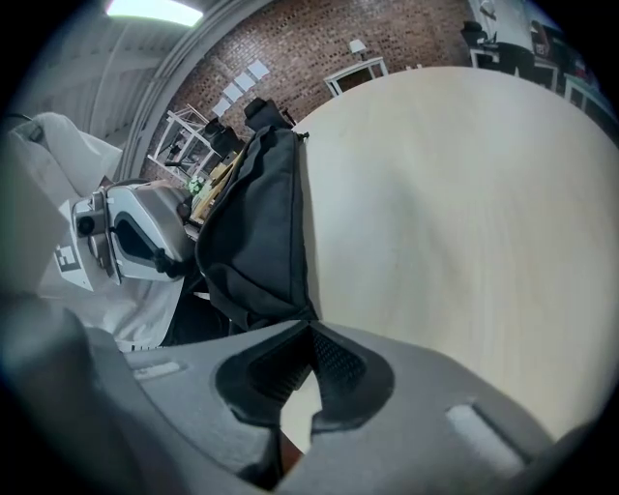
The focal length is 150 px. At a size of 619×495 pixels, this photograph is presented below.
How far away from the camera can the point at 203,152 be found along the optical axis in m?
2.145

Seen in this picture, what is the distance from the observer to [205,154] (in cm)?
217.2

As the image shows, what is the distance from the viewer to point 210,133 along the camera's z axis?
1.410 m
